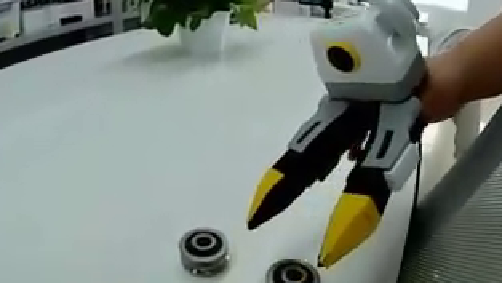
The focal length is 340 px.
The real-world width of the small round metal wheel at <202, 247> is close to 1.5 in.
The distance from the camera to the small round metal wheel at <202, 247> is 10.8 in.
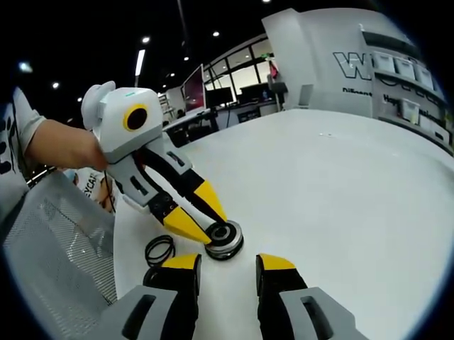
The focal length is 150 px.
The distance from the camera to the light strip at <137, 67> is 84.4 in.
